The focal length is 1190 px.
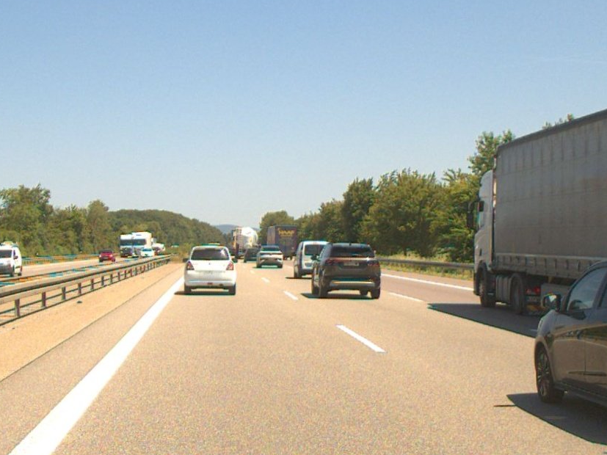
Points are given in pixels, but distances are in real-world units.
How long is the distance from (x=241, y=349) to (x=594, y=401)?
298 inches

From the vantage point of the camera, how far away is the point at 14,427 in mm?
9924

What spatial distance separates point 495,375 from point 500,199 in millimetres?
17085

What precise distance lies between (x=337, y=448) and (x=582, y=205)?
1622 centimetres

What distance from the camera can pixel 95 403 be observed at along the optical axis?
37.7 feet

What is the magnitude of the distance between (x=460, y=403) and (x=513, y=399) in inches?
26.1

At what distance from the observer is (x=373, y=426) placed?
10.3 metres

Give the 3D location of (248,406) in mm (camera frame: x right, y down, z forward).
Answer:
(-532, 1657, 11433)

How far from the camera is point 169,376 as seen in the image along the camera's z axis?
558 inches

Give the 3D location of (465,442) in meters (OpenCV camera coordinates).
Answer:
(1.28, 1.63, 9.47)

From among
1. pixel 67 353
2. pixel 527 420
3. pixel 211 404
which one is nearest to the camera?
pixel 527 420

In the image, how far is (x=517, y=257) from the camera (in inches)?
1152

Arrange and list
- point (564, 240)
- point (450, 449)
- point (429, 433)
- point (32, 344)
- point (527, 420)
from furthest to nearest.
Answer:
point (564, 240) > point (32, 344) > point (527, 420) > point (429, 433) > point (450, 449)

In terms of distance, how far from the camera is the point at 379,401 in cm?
1191

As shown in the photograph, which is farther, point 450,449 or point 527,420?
point 527,420

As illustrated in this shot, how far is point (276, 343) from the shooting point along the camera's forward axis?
19.0 metres

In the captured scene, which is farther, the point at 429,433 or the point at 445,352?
the point at 445,352

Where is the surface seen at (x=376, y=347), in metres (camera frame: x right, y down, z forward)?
(1.13, 1.75, 18.25)

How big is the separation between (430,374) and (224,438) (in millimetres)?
5455

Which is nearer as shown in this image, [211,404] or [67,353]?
[211,404]

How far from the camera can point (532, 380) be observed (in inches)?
555

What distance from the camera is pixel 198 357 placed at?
16421mm

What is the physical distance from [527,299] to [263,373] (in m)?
15.2
